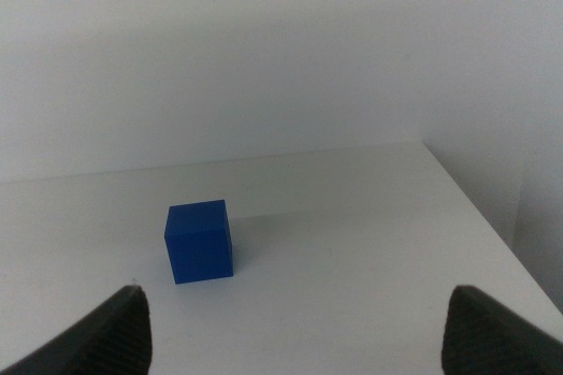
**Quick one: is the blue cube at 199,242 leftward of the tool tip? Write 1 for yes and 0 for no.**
1

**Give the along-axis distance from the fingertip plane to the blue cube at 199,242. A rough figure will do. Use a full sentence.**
Along the gripper's pointing direction, the blue cube at 199,242 lies ahead of the fingertips by 257 mm.

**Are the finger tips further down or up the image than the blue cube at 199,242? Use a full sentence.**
The finger tips are further down in the image.

